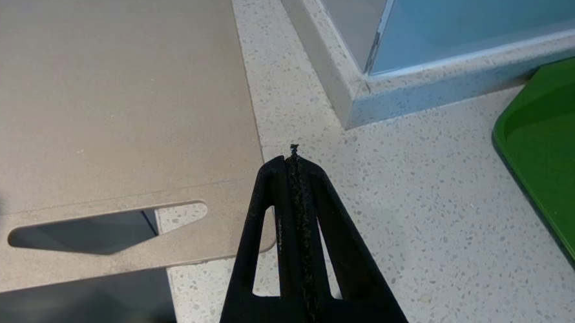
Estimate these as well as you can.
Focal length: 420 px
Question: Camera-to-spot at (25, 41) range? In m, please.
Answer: 0.407m.

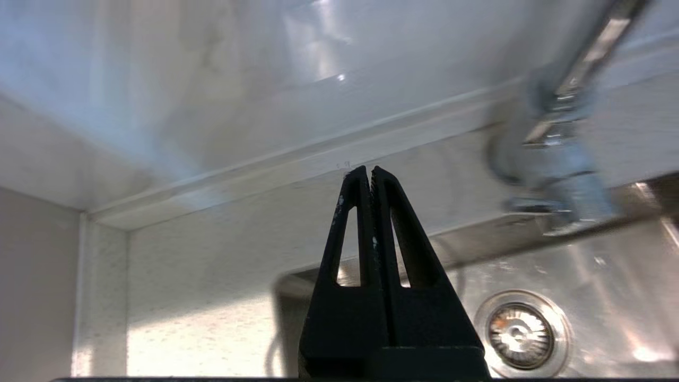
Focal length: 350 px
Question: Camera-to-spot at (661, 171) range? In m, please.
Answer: 0.301m.

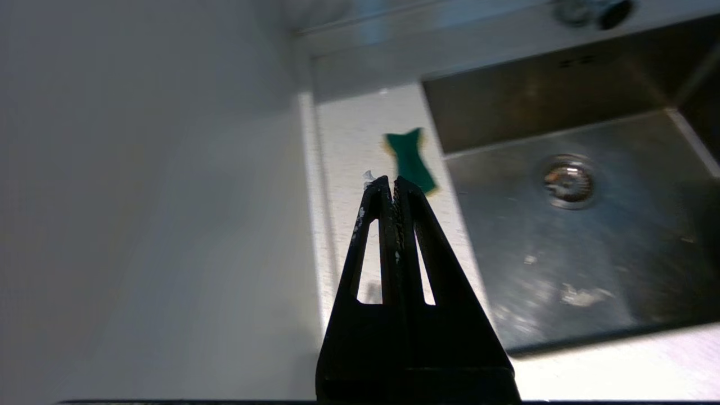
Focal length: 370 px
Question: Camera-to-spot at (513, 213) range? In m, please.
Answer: 0.609m.

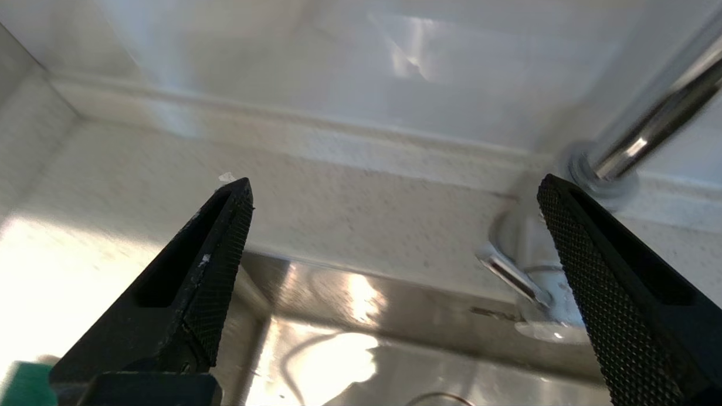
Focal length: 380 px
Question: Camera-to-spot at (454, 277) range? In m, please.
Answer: 0.310m.

